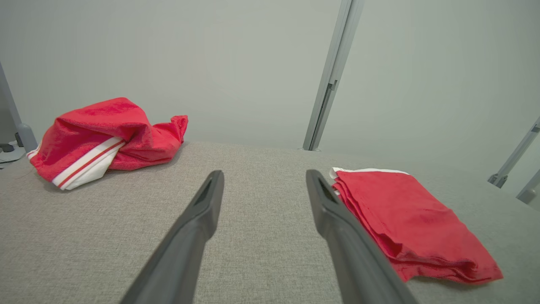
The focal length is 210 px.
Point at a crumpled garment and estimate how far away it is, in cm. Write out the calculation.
Pixel: (101, 139)
Edge pixels: (98, 103), (117, 169)
Apparent span = √((117 - 98)² + (169 - 103)²) = 69 px
Physical span ≈ 9.5 cm
Depth = focal length · physical span / apparent span = 210 · 9.5 / 69 = 28.9 cm
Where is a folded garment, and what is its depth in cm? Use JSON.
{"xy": [405, 220], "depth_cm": 24.8}
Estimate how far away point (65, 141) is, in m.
0.254
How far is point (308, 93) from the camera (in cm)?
70.5
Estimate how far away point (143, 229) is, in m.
0.221
